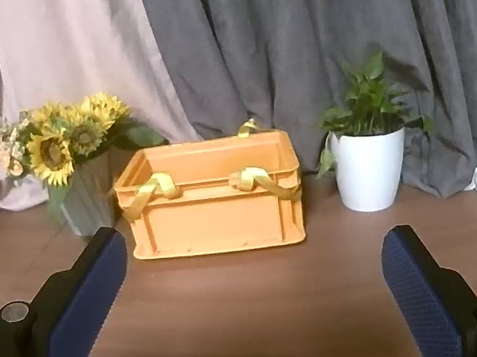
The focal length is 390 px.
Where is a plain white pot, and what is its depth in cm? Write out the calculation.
Pixel: (369, 163)
Edges: (335, 174), (401, 169)
Apparent size = √((401 - 335)² + (174 - 169)²) = 66 px
Real size ≈ 12.1 cm
Distance = focal length × real size / apparent size = 390 × 12.1 / 66 = 71.5 cm
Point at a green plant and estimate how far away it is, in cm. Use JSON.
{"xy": [369, 111], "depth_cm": 66.5}
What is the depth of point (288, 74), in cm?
74.6
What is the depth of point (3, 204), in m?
0.86
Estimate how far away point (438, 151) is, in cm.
71.7
